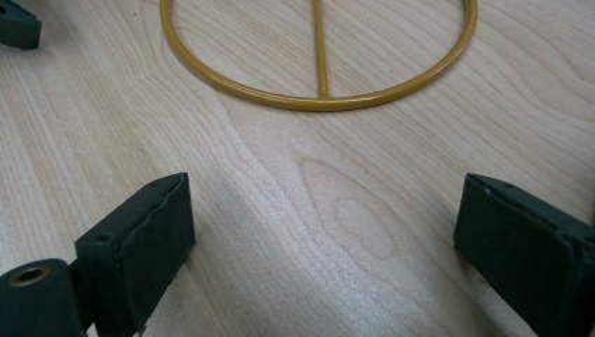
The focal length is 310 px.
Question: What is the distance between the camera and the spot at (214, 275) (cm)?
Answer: 9.3

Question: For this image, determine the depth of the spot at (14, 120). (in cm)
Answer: 12.1

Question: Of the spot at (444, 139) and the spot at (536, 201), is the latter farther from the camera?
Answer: No

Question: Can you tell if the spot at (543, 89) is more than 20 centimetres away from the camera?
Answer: No

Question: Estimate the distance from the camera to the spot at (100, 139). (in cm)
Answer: 11.6

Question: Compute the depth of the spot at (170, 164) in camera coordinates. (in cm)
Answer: 11.1

